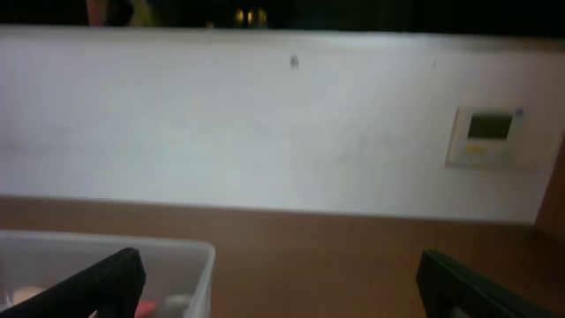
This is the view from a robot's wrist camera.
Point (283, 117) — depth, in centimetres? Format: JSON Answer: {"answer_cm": 62.3}
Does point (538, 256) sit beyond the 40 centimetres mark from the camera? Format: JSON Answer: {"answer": true}
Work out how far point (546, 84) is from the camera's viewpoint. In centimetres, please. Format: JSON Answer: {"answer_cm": 58.3}
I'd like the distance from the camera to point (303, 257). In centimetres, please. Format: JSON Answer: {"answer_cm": 50.7}
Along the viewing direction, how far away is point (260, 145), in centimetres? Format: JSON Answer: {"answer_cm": 64.2}
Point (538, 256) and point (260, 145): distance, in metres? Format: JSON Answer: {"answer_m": 0.582}
